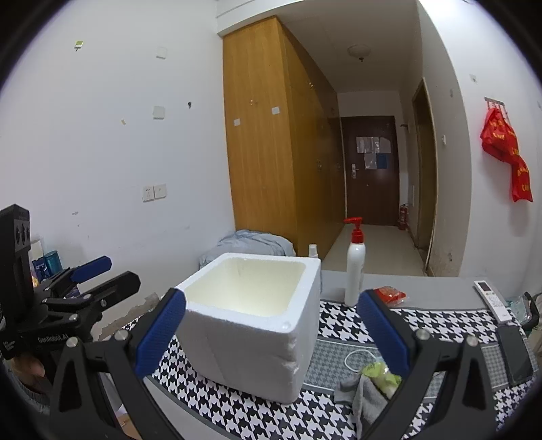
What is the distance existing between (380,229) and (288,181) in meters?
2.540

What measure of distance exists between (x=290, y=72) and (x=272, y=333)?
6.006 ft

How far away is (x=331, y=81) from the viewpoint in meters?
2.665

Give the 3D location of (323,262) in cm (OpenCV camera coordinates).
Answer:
(60.8, 37.4, 235.7)

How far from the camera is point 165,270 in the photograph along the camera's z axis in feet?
4.004

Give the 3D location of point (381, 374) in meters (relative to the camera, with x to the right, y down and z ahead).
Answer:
(0.142, 0.186, 0.193)

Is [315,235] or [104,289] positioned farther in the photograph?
[315,235]

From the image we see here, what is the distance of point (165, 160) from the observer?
1154 mm

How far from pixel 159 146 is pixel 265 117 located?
2.667 feet

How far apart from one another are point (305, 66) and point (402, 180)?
2.600 meters

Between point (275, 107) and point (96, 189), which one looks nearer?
point (96, 189)

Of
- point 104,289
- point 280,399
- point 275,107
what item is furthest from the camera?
point 275,107

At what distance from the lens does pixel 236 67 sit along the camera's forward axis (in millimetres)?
1397

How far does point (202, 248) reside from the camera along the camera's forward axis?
151.2 cm

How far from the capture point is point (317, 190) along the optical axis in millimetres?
2041

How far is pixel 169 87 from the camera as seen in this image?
3.446 ft

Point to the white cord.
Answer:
(356, 359)

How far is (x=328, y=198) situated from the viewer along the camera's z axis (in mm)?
2484
